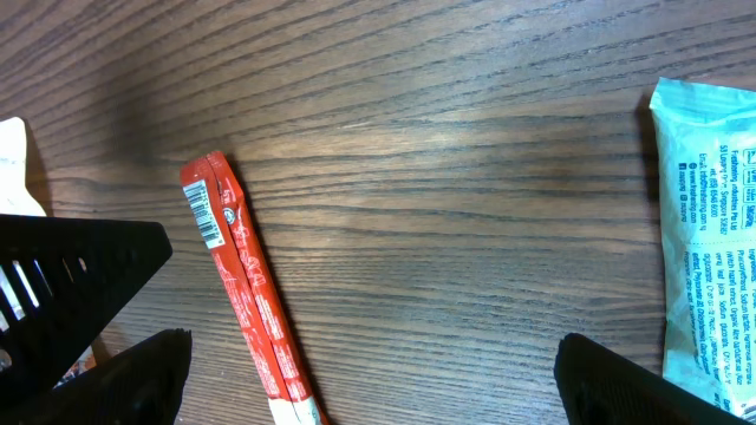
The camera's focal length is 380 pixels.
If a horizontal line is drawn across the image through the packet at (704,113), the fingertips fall below it.
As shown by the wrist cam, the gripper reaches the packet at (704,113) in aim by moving up.
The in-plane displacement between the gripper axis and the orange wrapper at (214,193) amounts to 7 centimeters to the left and 1 centimeter up.
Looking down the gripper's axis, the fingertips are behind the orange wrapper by 9 centimeters.
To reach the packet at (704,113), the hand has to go right.
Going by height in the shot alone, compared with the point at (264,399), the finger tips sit higher.
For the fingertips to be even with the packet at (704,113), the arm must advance 3 centimeters.
